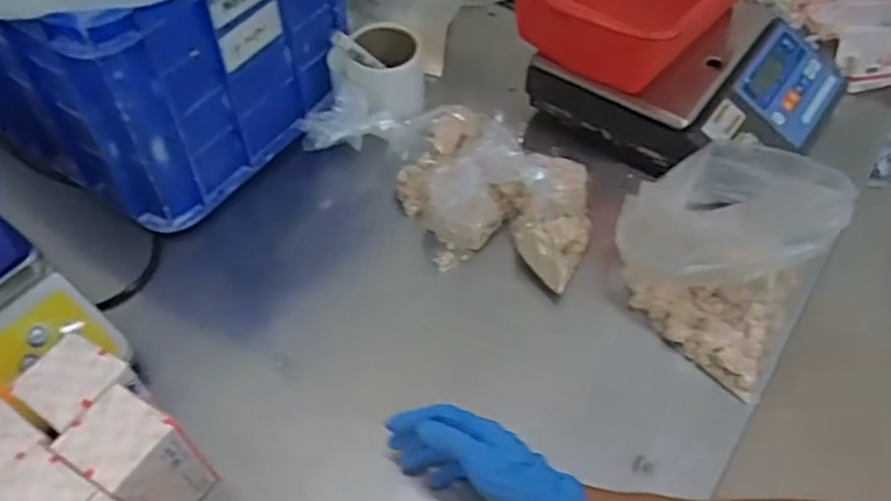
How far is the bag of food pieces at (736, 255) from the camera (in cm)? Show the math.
Endpoints: (806, 157), (693, 364)
Actual span: about 23.1 cm
Span in the image = sqrt((806 - 693)^2 + (364 - 157)^2) = 236 px
Focal length: about 720 px
Distance from the camera = focal length * actual span / span in the image = 720 * 23.1 / 236 = 70.5 cm
